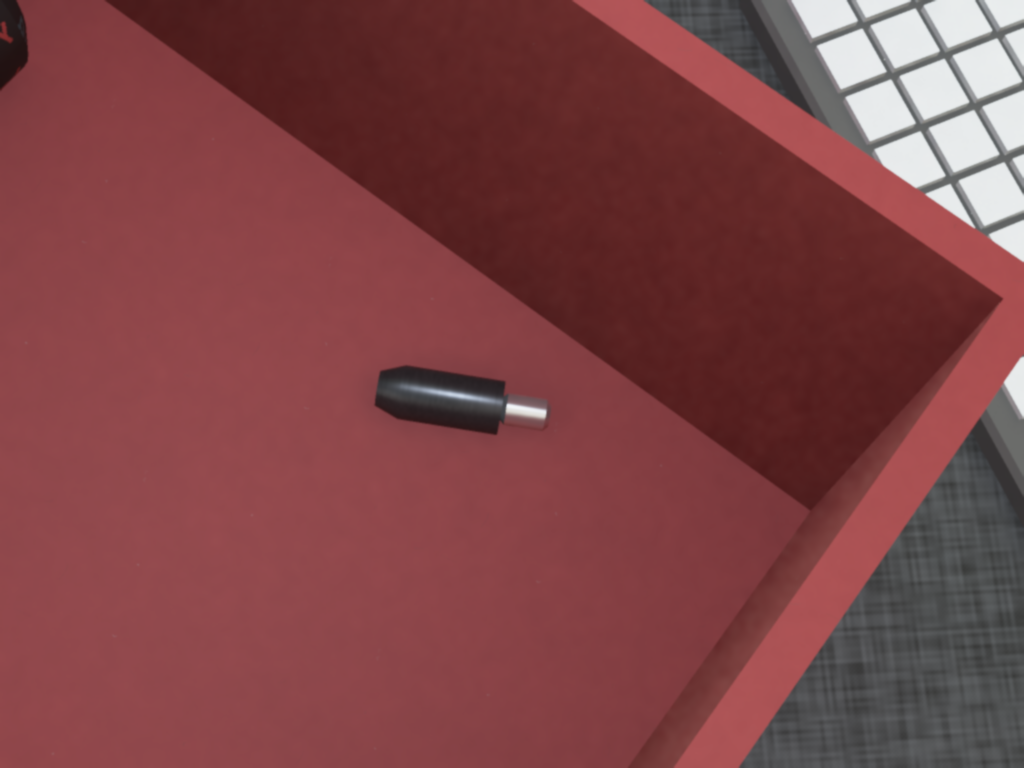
**Question:** how far the plug near <457, 401> from the point at <57, 204>
**Answer:** approximately 13.5 cm

**Question:** Can you tell me which is farther away, the plug near <457, 401> or the point at <694, 141>?
**Answer:** the plug near <457, 401>

**Question:** Checking: how far is the point at <787, 261> from my camera right now?
**Answer:** approximately 40.7 cm

**Question:** the camera and the point at <284, 138> more than 100 cm apart?
**Answer:** no

**Question:** Estimate how far from the lens the point at <57, 204> is.
**Answer:** approximately 53.2 cm

